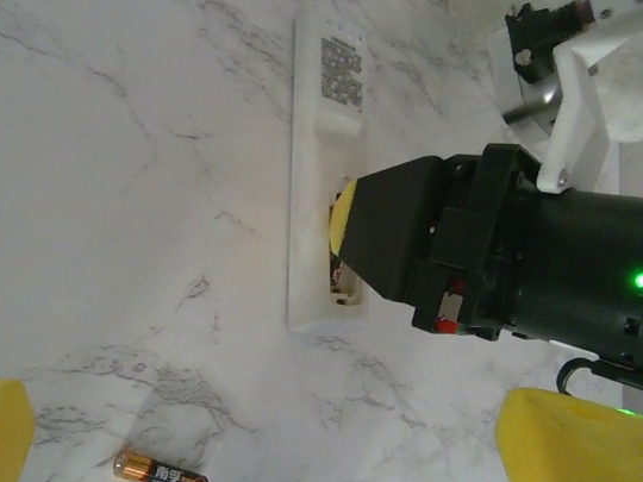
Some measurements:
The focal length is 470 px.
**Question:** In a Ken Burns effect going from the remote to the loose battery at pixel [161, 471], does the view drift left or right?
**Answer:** Left.

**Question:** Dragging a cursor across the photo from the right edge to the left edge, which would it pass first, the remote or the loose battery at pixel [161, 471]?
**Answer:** The remote.

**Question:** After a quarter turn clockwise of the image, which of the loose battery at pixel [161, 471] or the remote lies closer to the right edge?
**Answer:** The remote.

